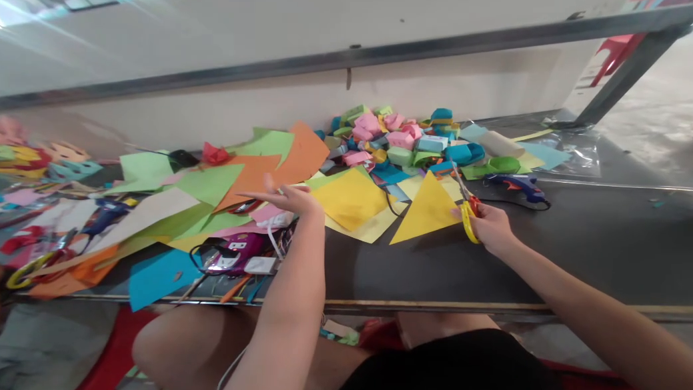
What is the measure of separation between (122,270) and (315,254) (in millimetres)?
440

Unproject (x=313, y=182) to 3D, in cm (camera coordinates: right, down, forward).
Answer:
(-7.3, -3.7, 51.2)

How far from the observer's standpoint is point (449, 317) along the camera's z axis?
0.349 metres

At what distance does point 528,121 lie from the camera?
60.8 cm

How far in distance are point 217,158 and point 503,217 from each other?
0.791 metres

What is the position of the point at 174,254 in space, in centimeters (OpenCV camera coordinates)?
(-36.4, 17.3, 49.8)

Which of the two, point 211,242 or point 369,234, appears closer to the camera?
point 369,234

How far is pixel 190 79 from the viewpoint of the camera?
565 millimetres

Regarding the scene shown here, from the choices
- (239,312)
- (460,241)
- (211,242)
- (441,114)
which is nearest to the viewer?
(460,241)

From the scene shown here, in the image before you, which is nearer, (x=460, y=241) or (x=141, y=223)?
(x=460, y=241)

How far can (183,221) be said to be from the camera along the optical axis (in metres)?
0.546

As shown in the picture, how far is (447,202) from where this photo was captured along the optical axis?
365 millimetres

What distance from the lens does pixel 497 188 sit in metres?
0.432

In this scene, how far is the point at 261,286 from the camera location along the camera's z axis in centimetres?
38.5

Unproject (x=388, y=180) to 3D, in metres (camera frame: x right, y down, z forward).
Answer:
(0.107, -0.045, 0.522)

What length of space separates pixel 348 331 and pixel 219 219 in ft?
2.724

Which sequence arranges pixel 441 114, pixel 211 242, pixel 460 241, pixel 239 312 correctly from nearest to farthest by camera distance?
pixel 460 241, pixel 239 312, pixel 211 242, pixel 441 114

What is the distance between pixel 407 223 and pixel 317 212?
0.168 m

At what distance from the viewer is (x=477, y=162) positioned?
50.5 cm

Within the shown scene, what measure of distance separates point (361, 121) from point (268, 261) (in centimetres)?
47.6

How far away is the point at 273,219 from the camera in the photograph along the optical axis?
1.540 ft

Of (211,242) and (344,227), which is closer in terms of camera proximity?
(344,227)

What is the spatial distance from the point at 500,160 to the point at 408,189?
0.260m
